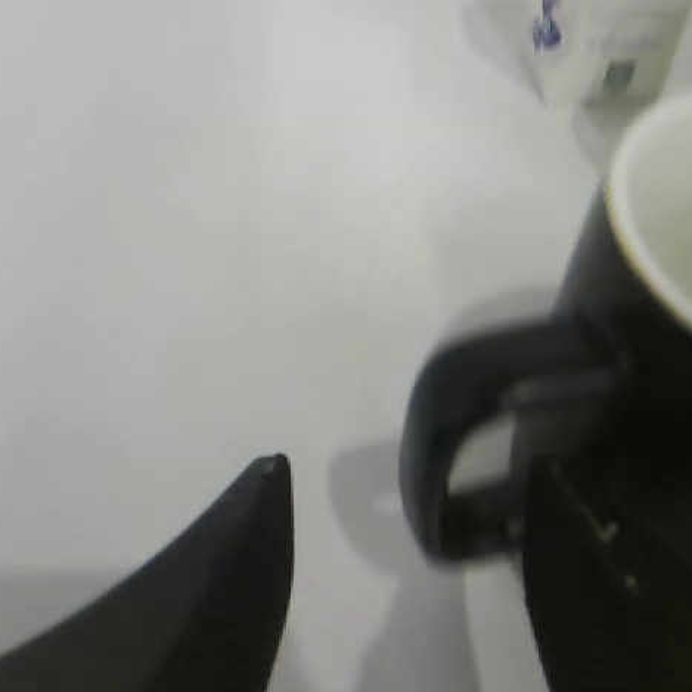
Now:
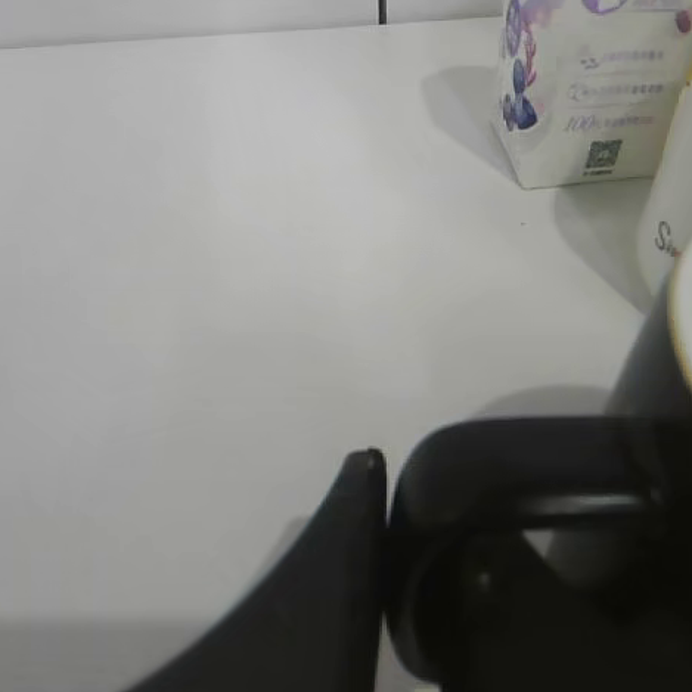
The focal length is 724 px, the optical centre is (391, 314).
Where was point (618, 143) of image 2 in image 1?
[633, 64]
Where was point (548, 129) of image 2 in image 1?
[570, 48]
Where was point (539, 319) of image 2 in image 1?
[549, 210]
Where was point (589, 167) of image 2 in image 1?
[606, 85]
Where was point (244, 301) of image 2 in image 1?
[301, 187]
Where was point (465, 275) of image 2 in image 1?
[489, 173]
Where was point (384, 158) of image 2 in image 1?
[424, 74]
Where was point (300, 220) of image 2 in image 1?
[349, 124]
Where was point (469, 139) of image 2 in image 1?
[502, 60]
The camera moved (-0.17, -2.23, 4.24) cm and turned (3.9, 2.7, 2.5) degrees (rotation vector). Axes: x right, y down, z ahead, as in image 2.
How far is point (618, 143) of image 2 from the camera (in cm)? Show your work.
Match in image 1: (633, 64)
Lens distortion: small
Without the rotation = (633, 64) rotated by (-3.9, -2.7, -2.5) degrees = (581, 112)
Parallax in x = 581 - 618 = -37 px
Pixels from centre = 581 - 391 = 190 px
Depth = (focal length * move right - pixels from centre * move ahead) / parallax = (724 * (-0.17) - 190 * 4.24) / (-37) = (-123.08 - 805.6) / (-37) = -928.68 / (-37) = 25.1 cm
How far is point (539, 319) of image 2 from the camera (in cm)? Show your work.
Match in image 1: (549, 210)
Lens distortion: small
Without the rotation = (549, 210) rotated by (-3.9, -2.7, -2.5) degrees = (509, 255)
Parallax in y = 255 - 319 = -64 px
Pixels from centre = 255 - 314 = -59 px
Depth = (focal length * move down - pixels from centre * move ahead) / parallax = (724 * (-2.23) - (-59) * 4.24) / (-64) = (-1614.52 - (-250.16)) / (-64) = -1364.36 / (-64) = 21.3 cm
